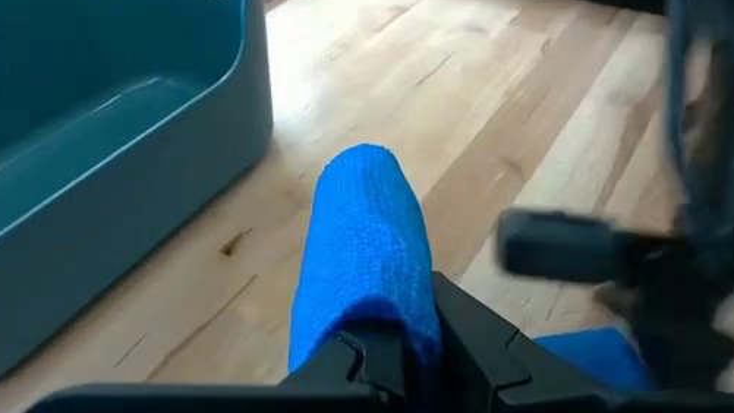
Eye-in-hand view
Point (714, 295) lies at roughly 14 centimeters from the camera.
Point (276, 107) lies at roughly 35 centimeters from the camera.
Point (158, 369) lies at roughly 22 centimeters from the camera.
